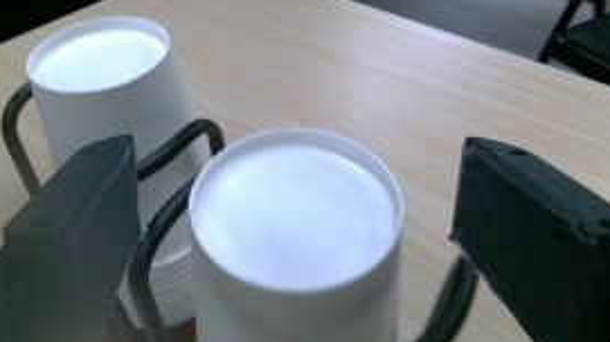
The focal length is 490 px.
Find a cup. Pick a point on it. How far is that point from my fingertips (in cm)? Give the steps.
Where the fingertips would meet: at (292, 165), depth ~ 11.2 cm
Cup: at (295, 205), depth ~ 13.3 cm
Ahead = object depth - fingertip depth = 13.3 - 11.2 = 2.1 cm
Right of the fingertips ~ 0.3 cm
Down from the fingertips ~ 1.2 cm
Distance = sqrt(ahead**2 + right**2 + down**2) = sqrt(2.1**2 + 0.3**2 + 1.2**2) = 2.4 cm
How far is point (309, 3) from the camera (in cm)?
53.2
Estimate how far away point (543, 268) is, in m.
0.075
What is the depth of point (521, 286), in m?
0.081
